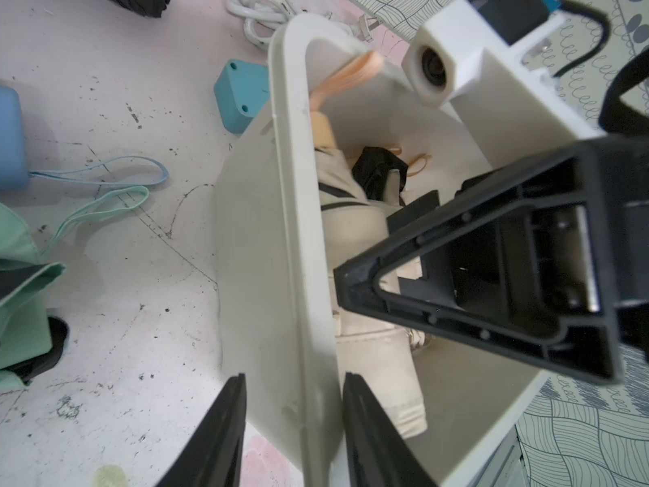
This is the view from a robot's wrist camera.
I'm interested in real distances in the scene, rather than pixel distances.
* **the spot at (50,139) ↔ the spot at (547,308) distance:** 10 in
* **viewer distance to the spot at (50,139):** 6 in
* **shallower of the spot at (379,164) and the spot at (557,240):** The spot at (557,240)
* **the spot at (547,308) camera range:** 4 in
